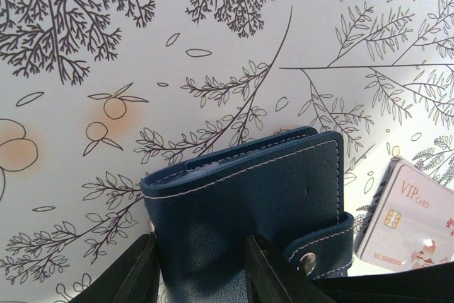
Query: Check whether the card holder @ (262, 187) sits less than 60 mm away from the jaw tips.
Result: yes
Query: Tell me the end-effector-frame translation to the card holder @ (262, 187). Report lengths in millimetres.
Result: The gripper should go 20 mm right, 22 mm up and 6 mm forward.
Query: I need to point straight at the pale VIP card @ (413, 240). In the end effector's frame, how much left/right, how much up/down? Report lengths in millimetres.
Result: It's 121 mm right and 40 mm down.
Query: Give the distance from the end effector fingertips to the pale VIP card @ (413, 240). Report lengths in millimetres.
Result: About 137 mm from the pale VIP card.
